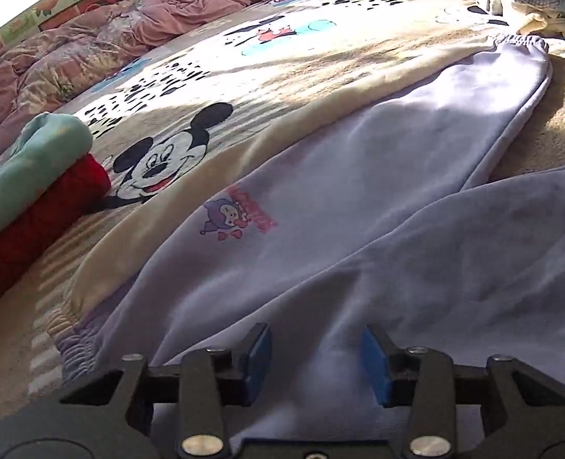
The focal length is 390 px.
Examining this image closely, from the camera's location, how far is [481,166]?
223mm

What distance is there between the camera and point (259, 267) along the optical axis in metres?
0.22

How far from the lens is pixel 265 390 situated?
0.520ft

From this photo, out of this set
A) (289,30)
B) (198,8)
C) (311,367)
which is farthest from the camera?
(198,8)

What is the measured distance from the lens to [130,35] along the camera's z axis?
3.793ft

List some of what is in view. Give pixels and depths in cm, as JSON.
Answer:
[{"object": "crumpled pink quilt", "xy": [119, 31], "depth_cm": 116.7}, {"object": "bed", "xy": [367, 41], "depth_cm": 51.0}]

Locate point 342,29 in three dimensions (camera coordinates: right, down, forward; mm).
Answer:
(99, -352, 606)

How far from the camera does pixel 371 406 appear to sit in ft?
0.45

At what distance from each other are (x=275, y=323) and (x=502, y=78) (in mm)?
319

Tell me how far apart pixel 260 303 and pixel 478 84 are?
0.30 meters

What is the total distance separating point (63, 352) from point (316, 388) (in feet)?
0.53

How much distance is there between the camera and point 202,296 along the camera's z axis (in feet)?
0.67

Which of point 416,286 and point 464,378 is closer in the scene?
point 464,378

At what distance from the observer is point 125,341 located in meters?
0.19

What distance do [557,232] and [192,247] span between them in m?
0.21

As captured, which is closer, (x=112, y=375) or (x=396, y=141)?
(x=112, y=375)

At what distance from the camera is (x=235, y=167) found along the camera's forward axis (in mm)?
309

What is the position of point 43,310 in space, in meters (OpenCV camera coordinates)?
(-0.207, 0.066, 0.279)
